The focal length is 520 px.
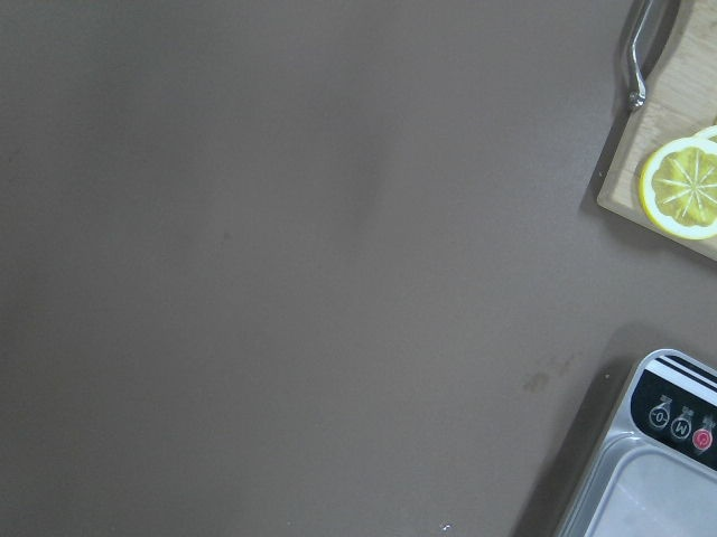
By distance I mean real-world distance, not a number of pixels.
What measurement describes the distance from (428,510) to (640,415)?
13.1 cm

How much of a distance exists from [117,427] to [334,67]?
0.238 meters

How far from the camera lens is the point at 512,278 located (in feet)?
1.016

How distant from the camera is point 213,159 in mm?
297

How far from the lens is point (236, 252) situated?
296mm

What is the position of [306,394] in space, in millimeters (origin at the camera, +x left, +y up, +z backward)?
(30, -70, -296)

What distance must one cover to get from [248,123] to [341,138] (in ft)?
0.177

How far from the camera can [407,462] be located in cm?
30.0

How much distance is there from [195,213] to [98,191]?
0.054 m

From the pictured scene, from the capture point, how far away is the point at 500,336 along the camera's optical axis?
1.010ft

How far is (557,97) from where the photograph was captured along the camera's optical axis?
31.6 centimetres

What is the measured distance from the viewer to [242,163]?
0.298 metres

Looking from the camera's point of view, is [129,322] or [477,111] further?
[477,111]

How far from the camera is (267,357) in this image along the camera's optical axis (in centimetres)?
29.5

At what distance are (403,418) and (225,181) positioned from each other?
0.170 meters

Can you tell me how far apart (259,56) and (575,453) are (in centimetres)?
29.8

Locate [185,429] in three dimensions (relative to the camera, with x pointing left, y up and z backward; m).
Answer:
(0.097, -0.088, -0.290)

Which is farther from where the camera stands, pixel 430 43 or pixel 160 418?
pixel 430 43

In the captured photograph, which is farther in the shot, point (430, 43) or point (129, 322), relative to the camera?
point (430, 43)

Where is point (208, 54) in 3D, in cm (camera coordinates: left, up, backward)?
(8.6, 12.5, -29.8)

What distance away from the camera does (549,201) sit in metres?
0.314
